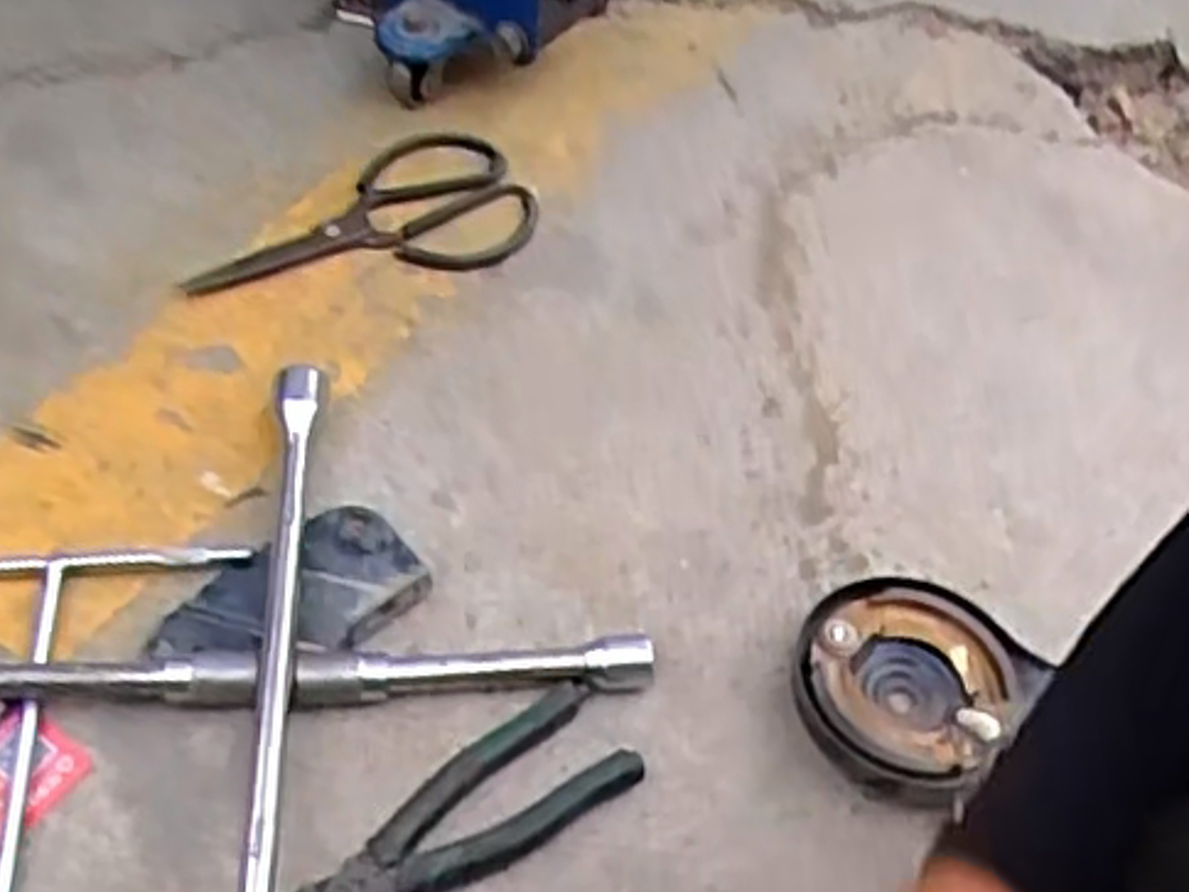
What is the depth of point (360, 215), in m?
0.841
